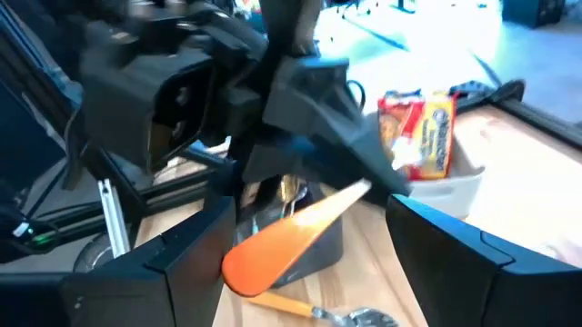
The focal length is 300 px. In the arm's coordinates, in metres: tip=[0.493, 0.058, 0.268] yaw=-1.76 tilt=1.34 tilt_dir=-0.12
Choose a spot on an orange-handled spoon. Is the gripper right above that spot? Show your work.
Orange-handled spoon: pixel (272, 247)
Where the gripper would land: (318, 212)
Gap right in the picture ≈ -0.015 m
Gap up in the picture ≈ -0.017 m
Picture right, in the arm's axes = (cos(yaw), sin(yaw)) = (cos(-1.76), sin(-1.76)) = (-0.188, -0.982)
Picture up, in the arm's axes = (-sin(yaw), cos(yaw)) = (0.982, -0.188)
Move = gap right * picture right + gap up * picture up = -0.015 * (-0.188, -0.982) + (-0.017) * (0.982, -0.188) = (-0.014, 0.018) m
Target = tip + move = (0.493, 0.058) + (-0.014, 0.018) = (0.479, 0.076) m
Distance to move = sqrt((-0.014)^2 + 0.018^2) = 0.023 m
Lined up (within 0.02 m)? 0.023 >= 0.02, so no
